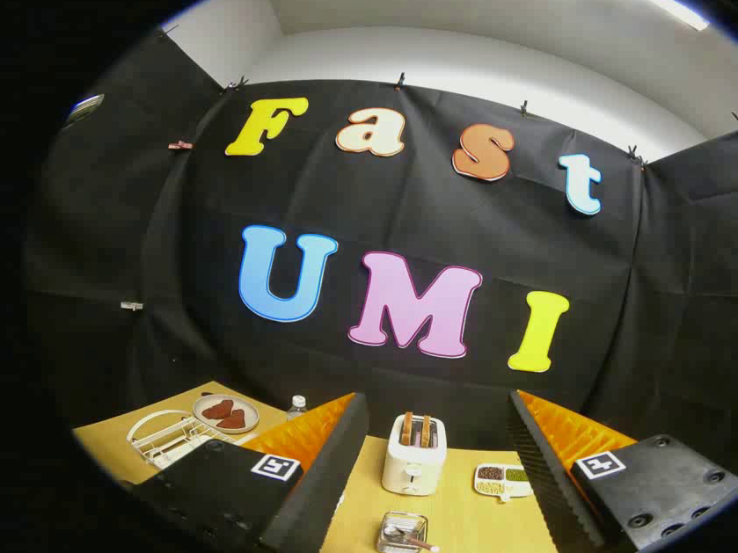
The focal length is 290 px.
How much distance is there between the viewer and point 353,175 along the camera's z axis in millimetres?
869

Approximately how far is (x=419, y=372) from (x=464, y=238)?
47.5 cm

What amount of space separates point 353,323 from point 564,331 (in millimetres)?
660

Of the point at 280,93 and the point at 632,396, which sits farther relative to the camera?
the point at 280,93

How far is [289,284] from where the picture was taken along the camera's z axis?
2.896 ft

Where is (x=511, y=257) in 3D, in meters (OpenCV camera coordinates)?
(0.417, -0.068, 0.775)

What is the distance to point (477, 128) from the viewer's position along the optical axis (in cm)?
81.0

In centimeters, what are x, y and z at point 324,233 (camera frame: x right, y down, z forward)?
(-14.2, -14.9, 87.3)

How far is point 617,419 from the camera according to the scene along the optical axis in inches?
22.79

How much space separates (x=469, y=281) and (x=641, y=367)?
70.1 centimetres

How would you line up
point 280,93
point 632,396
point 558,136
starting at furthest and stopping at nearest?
point 280,93 → point 558,136 → point 632,396

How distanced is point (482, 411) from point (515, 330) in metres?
0.320

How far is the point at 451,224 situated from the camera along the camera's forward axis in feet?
2.654

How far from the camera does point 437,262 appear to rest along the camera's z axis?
810mm

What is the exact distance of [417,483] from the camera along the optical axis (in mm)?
419

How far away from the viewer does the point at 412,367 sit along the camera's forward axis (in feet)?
2.645

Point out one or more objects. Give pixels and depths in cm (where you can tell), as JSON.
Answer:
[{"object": "wire basket", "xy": [403, 534]}, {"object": "plate", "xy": [225, 413], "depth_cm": 66.2}, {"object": "dish rack", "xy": [167, 440]}]

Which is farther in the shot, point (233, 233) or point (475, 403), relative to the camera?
point (233, 233)
